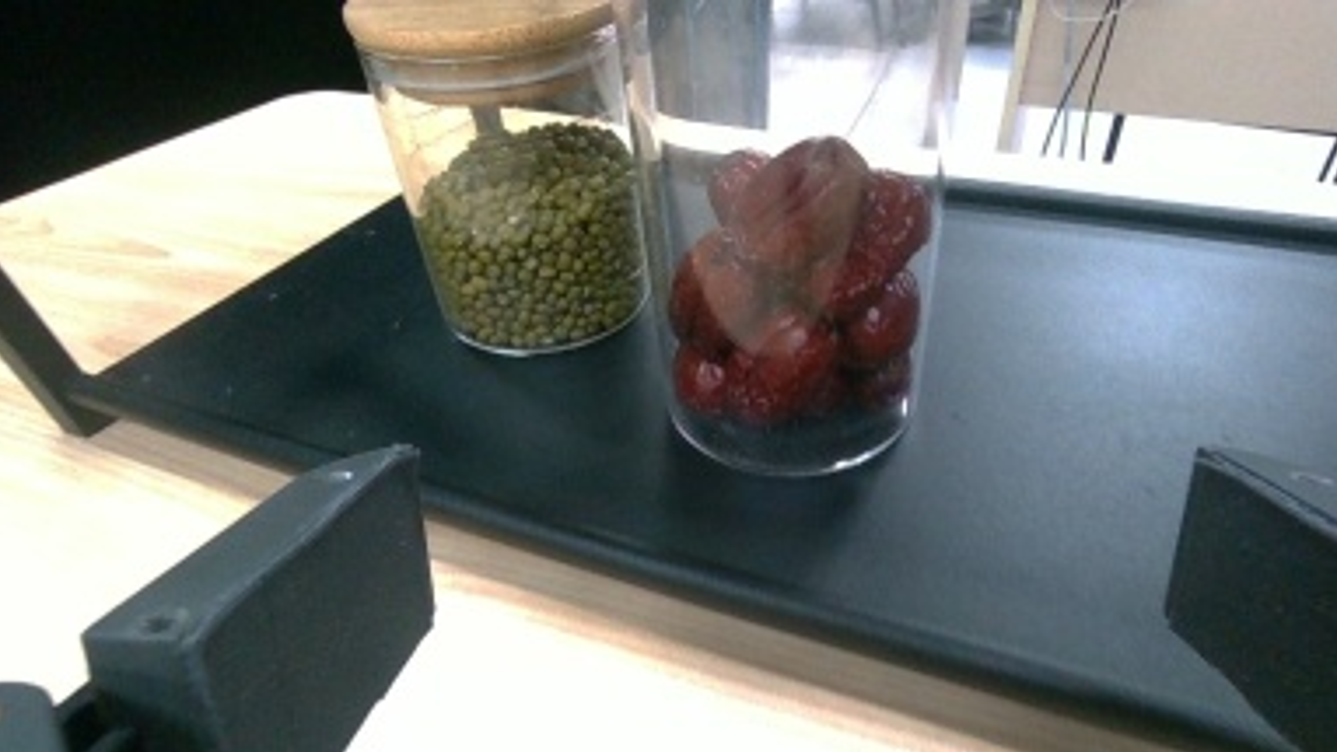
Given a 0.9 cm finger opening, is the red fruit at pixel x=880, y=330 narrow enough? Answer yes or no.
no
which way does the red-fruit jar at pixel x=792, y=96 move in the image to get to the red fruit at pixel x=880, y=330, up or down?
down
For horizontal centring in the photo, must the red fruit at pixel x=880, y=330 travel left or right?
left
